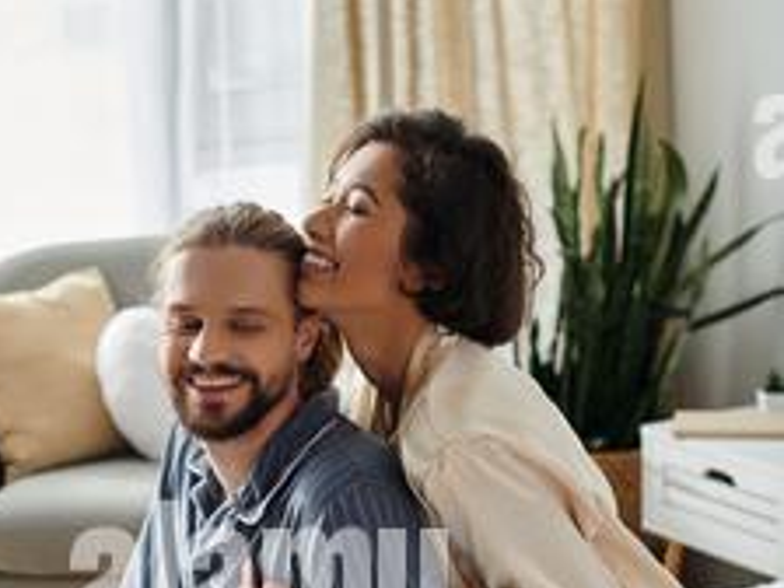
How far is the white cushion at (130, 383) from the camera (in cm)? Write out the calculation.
Edge pixels: (125, 308), (149, 461)
Actual span: about 27.1 cm
Span in the image = sqrt((149 - 125)^2 + (461 - 308)^2) = 155 px
Focal length: about 2290 px
Distance = focal length * actual span / span in the image = 2290 * 27.1 / 155 = 400.4 cm
